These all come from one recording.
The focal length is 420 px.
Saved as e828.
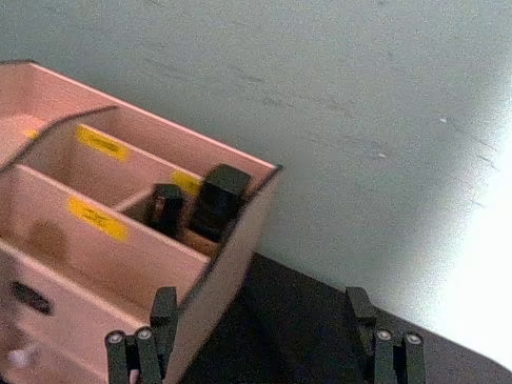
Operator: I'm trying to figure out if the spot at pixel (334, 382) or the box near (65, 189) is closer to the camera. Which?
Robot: box near (65, 189)
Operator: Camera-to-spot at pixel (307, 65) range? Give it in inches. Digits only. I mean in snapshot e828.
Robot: 15.8
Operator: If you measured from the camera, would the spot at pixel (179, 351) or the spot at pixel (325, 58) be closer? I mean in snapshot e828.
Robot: spot at pixel (179, 351)
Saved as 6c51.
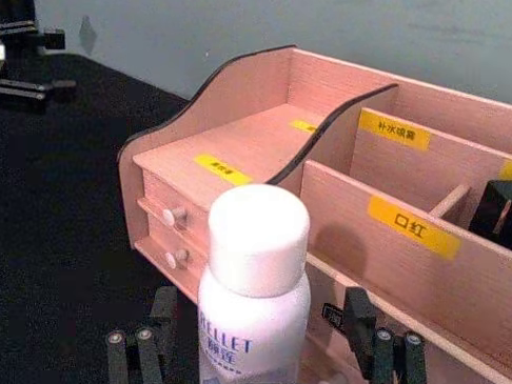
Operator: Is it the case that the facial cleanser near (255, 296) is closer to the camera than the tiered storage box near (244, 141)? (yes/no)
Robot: Yes.
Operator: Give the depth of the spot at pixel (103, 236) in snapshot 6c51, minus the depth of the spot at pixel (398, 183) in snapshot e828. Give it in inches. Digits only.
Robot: -2.7
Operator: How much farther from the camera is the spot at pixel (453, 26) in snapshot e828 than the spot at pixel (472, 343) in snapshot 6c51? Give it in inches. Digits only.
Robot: 5.1
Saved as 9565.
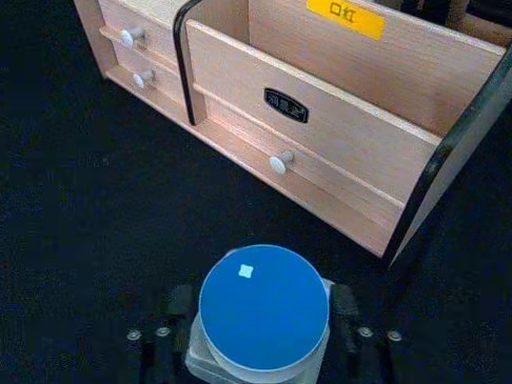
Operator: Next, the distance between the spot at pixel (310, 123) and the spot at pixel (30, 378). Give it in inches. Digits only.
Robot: 7.7
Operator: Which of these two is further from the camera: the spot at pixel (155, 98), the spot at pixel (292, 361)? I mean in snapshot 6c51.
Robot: spot at pixel (155, 98)
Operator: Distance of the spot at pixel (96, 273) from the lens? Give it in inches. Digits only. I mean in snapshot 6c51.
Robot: 12.4
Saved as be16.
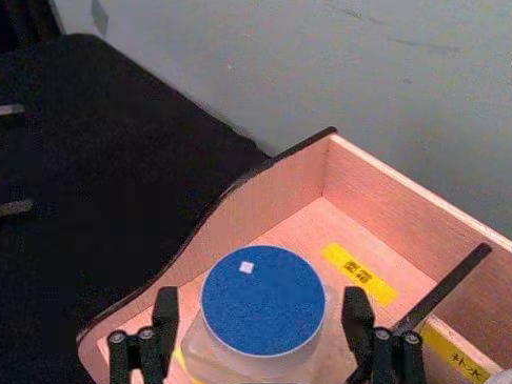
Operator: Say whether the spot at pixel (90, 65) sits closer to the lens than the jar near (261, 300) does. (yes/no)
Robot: No.
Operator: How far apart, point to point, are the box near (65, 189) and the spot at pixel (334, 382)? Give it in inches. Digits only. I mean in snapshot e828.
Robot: 10.2
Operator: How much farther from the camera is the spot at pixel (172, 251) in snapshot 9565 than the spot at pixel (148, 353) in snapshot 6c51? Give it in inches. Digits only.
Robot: 4.8
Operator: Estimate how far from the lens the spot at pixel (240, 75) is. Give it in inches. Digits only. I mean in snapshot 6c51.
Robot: 13.5
